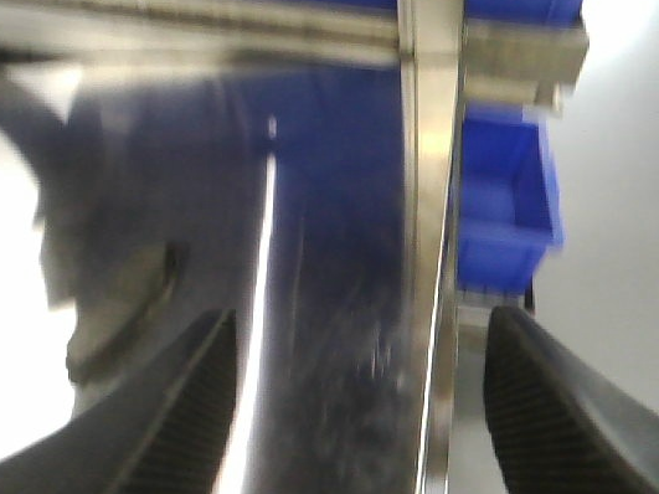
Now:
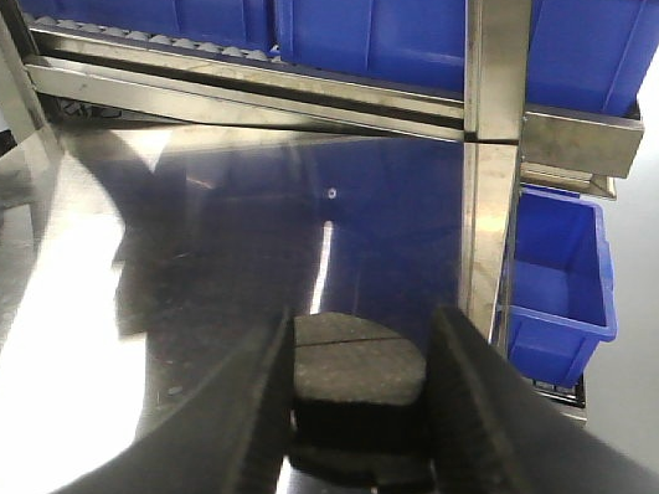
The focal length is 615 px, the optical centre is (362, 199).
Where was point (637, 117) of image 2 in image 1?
[581, 27]
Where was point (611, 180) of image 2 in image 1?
[558, 88]
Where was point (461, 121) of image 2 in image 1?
[395, 39]
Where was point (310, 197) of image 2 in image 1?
[239, 134]
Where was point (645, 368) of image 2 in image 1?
[588, 276]
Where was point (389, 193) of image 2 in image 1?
[321, 120]
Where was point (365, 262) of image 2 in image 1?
[299, 198]
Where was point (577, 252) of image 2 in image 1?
[520, 168]
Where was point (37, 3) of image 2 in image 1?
out of view
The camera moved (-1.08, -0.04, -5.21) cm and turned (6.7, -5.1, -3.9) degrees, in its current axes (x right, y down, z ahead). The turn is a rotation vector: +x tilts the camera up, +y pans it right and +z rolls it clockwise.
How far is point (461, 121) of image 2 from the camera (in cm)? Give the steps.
In image 1: (395, 39)
Lens distortion: small
Without the rotation = (395, 39) rotated by (-6.7, 5.1, 3.9) degrees = (457, 117)
Shift in x = 457 - 461 = -4 px, too small to triangulate
Depth by eye ≈ 73.1 cm
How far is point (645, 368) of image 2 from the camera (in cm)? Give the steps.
In image 1: (588, 276)
Lens distortion: small
Without the rotation = (588, 276) rotated by (-6.7, 5.1, 3.9) degrees = (650, 373)
Shift in x = 650 - 645 = 5 px, too small to triangulate
Depth by eye ≈ 135.2 cm
